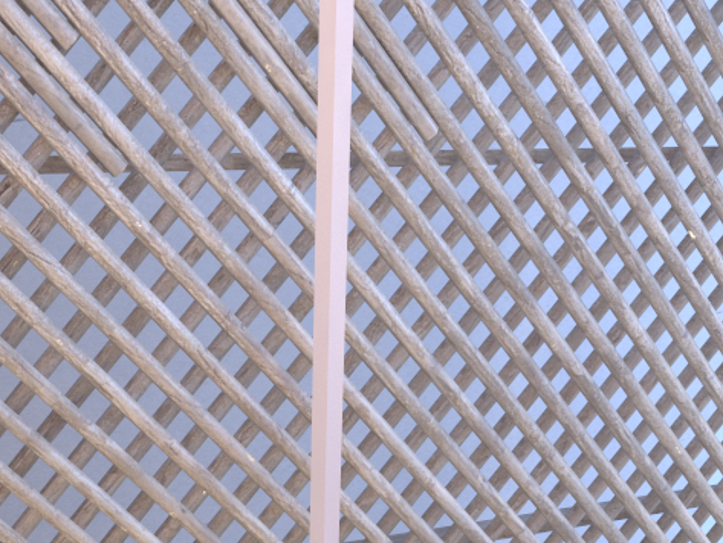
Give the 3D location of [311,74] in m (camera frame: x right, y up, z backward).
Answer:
(-0.09, 0.32, -2.39)

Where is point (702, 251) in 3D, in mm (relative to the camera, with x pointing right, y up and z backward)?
(724, 20, -2941)

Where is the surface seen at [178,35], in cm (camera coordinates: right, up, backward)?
(-48, 57, -352)

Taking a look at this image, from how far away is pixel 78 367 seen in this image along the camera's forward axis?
221 cm

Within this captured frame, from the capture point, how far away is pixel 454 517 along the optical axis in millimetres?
2664

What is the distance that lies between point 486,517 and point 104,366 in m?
2.07

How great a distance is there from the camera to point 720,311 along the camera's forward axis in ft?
14.3

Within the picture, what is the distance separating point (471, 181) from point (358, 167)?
1.42m

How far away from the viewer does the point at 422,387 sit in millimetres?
2653

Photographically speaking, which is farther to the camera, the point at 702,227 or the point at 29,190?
the point at 702,227

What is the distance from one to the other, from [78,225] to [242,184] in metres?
0.35

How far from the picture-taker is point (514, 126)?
3964mm

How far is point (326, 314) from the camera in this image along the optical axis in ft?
1.91

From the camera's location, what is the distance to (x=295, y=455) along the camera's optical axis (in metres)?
2.44

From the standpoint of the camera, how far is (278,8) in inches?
95.2

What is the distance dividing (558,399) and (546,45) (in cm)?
68

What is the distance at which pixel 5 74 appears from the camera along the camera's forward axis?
2113 millimetres

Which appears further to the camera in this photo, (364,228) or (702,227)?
(702,227)

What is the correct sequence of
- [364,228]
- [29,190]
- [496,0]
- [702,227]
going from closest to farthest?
[29,190] → [364,228] → [496,0] → [702,227]

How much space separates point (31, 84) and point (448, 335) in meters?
0.94

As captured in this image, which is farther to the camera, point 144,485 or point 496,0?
point 496,0

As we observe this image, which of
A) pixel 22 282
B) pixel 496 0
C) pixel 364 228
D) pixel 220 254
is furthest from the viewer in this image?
pixel 22 282

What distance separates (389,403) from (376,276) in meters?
1.36
